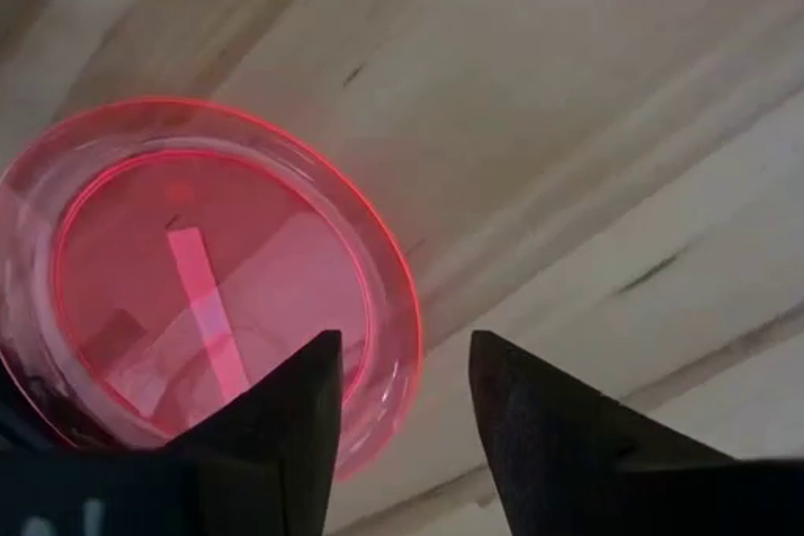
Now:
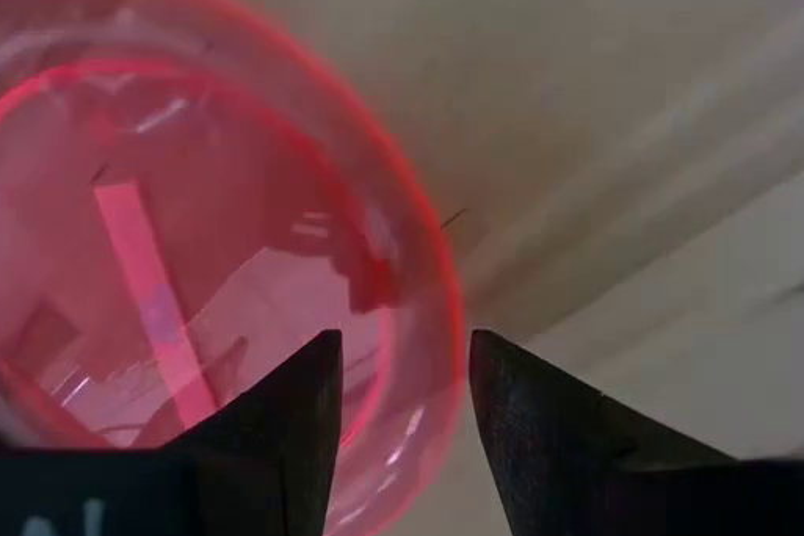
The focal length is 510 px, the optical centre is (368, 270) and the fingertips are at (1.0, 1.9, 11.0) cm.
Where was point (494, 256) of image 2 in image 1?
[444, 269]
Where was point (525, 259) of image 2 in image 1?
[467, 267]
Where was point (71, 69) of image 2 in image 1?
[152, 156]
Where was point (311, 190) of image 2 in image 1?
[323, 234]
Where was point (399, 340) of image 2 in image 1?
[381, 326]
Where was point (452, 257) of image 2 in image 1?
[414, 275]
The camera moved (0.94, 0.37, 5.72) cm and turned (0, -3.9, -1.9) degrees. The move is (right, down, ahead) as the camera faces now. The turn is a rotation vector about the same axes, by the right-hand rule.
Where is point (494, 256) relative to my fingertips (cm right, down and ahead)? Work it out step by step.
Match in image 1: (444, 269)
Lens distortion: small
With the camera's turn undone = (444, 269) rotated by (0, 3.9, 1.9) degrees = (480, 272)
Parallax in y = 272 - 256 = 16 px
Pixels from centre = 272 - 270 = 2 px
Depth = (focal length · move down - pixels from centre · move ahead) / parallax = (510 · 0.37 - 2 · 5.72) / 16 = (188.7 - 11.44) / 16 = 177.26 / 16 = 11.1 cm
Right of the camera = (x - centre x) · depth / focal length = (494 - 368) · 11.1 / 510 = 2.7 cm
Down from the camera = (y - centre y) · depth / focal length = (256 - 270) · 11.1 / 510 = -0.3 cm
From the fingertips = (right, down, depth) - fingertips = (2.7, -0.3, 11.1) - (1.0, 1.9, 11.0) = (1.7, -2.2, 0.1) cm
Would closing now pinch that exact spot? no
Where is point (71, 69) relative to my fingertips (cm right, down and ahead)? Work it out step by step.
Match in image 1: (152, 156)
Lens distortion: small
With the camera's turn undone = (152, 156) rotated by (0, 3.9, 1.9) degrees = (196, 153)
Parallax in x = 196 - 71 = 125 px
Pixels from centre = 196 - 368 = -172 px
Depth = (focal length · move right - pixels from centre · move ahead) / parallax = (510 · 0.94 - (-172) · 5.72) / 125 = (479.4 - (-983.84)) / 125 = 1463.24 / 125 = 11.7 cm
Right of the camera = (x - centre x) · depth / focal length = (71 - 368) · 11.7 / 510 = -6.8 cm
Down from the camera = (y - centre y) · depth / focal length = (69 - 270) · 11.7 / 510 = -4.6 cm
From the fingertips = (right, down, depth) - fingertips = (-6.8, -4.6, 11.7) - (1.0, 1.9, 11.0) = (-7.8, -6.5, 0.7) cm
Would closing now pinch that exact spot? no
